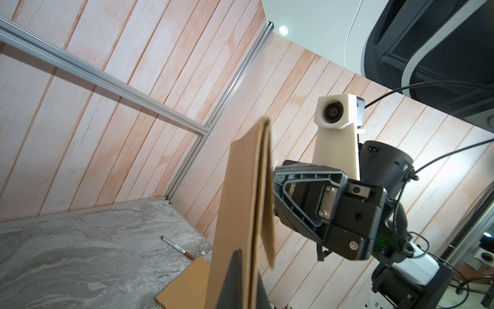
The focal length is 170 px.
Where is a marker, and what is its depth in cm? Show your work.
Pixel: (168, 241)
Opposite edges: (161, 237), (194, 259)
Apparent size = √((194 − 161)² + (259 − 237)²) = 40 px
Real size ≈ 13.9 cm
Depth = focal length × real size / apparent size = 170 × 13.9 / 40 = 59.1 cm
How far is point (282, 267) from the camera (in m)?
0.74
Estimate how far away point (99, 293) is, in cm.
37.5
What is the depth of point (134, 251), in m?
0.51
